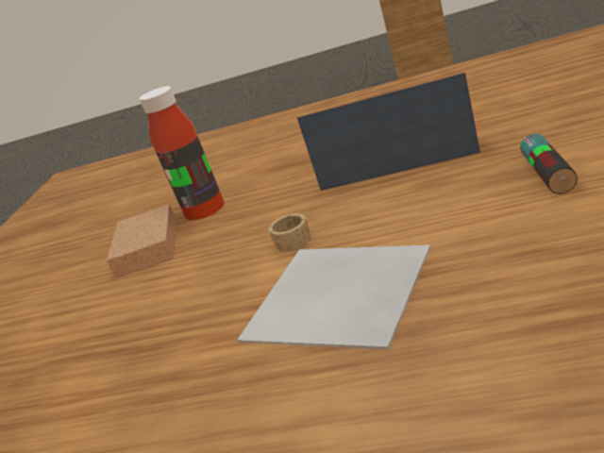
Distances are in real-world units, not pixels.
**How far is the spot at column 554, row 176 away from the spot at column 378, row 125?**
~160 mm

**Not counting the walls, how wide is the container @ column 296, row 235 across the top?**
~25 mm

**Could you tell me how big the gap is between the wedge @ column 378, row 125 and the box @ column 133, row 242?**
~143 mm

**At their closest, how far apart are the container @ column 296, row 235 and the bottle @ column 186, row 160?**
~113 mm

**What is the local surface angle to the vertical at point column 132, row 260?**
~0°

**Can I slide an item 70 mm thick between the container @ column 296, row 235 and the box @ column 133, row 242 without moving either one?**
yes

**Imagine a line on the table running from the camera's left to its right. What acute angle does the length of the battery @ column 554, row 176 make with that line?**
~89°

